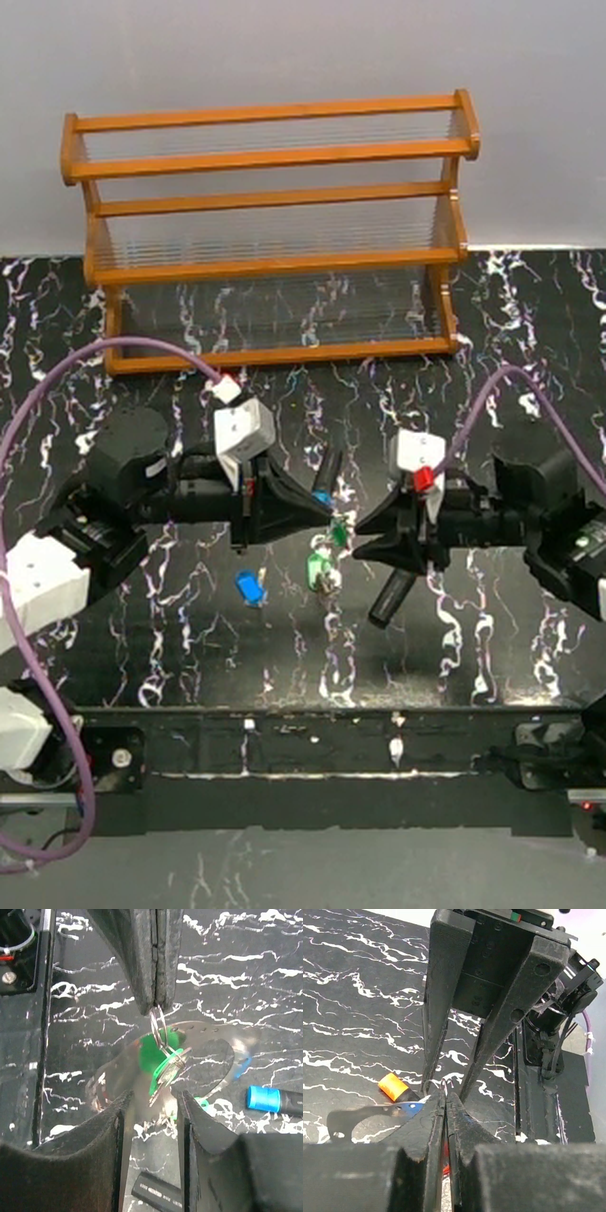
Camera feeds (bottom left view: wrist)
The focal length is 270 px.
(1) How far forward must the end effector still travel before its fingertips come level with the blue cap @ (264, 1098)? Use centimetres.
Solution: 7.9 cm
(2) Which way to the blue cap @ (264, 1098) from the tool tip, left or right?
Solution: Right
